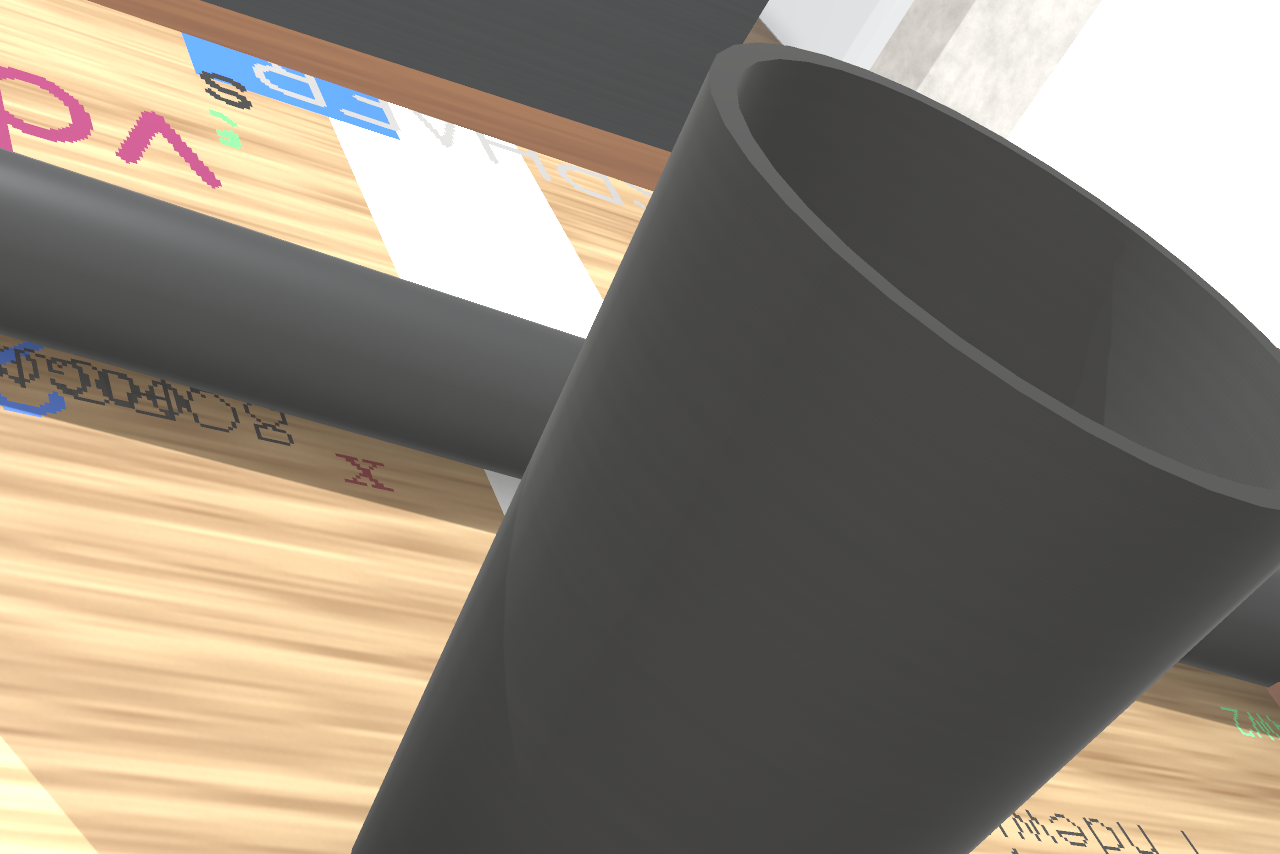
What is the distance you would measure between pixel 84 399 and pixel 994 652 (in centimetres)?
15.2

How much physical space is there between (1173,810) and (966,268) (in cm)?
15.7

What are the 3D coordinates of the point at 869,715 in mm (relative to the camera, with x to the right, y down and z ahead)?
(21, 26, 175)

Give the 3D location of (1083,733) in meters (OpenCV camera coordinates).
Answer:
(0.042, 0.029, 0.186)

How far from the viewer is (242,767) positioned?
0.230 m

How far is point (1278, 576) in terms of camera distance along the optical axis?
0.388 meters

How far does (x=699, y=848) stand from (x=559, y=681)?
0.021 metres

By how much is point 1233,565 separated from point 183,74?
0.262m

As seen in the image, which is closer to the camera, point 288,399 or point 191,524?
point 191,524

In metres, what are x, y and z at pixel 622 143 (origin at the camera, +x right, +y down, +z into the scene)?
(-0.004, -0.069, 0.473)

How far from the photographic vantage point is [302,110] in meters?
0.391

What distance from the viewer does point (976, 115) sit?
3792 millimetres

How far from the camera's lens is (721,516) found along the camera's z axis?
17.2 cm

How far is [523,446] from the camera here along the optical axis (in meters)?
0.301

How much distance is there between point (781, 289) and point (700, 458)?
1.8 centimetres

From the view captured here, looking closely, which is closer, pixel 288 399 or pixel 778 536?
pixel 778 536

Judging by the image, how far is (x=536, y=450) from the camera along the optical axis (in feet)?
0.661

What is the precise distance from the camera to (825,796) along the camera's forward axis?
0.181 m

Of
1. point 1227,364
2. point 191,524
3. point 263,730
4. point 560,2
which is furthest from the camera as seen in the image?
point 560,2

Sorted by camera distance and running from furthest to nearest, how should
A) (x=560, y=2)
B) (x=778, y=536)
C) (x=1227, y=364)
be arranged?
(x=560, y=2) > (x=1227, y=364) > (x=778, y=536)

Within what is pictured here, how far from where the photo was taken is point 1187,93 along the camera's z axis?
6.709 ft

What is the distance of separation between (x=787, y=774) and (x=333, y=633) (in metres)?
0.097
